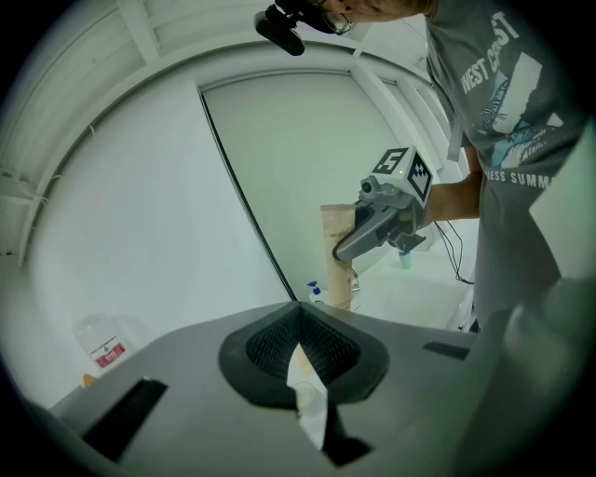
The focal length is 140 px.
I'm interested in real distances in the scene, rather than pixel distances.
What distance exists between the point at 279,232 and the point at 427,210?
0.690m

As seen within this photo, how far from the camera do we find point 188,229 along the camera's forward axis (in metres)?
0.538

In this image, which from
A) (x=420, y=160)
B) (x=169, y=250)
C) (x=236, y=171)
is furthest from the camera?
(x=236, y=171)

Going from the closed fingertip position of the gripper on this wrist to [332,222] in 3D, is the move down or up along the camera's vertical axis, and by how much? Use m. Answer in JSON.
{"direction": "up", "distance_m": 0.073}

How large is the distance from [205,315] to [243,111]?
126.3cm

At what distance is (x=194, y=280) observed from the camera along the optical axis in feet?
1.787

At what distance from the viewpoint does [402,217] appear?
0.591 feet

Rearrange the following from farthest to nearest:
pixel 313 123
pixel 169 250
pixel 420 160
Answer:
pixel 313 123, pixel 169 250, pixel 420 160

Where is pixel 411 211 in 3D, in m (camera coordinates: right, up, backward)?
(0.158, 0.035, -0.164)

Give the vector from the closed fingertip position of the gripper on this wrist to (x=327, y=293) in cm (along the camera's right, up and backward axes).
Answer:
(12.0, -19.8, -47.4)

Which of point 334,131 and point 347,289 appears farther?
point 334,131

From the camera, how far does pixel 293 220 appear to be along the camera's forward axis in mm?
811

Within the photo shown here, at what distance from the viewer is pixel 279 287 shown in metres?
0.631

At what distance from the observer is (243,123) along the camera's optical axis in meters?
0.745

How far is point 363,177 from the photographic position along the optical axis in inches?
36.90

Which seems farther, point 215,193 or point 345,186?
point 345,186

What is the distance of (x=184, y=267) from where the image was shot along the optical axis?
0.535 meters

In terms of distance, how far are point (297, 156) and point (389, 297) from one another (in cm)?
94.2

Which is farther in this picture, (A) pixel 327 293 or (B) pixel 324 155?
(B) pixel 324 155

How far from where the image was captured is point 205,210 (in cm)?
55.4

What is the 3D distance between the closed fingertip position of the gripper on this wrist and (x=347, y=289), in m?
0.121

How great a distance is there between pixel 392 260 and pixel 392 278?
6.21 inches

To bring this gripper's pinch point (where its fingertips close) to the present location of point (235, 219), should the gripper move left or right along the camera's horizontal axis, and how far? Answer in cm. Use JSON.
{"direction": "left", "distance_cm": 28.4}

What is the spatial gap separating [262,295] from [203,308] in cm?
29.8

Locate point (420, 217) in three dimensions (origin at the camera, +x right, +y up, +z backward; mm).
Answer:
(182, 29, -170)

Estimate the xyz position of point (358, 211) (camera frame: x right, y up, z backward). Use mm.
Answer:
(99, 42, -219)

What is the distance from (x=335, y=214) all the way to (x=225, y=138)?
94.5cm
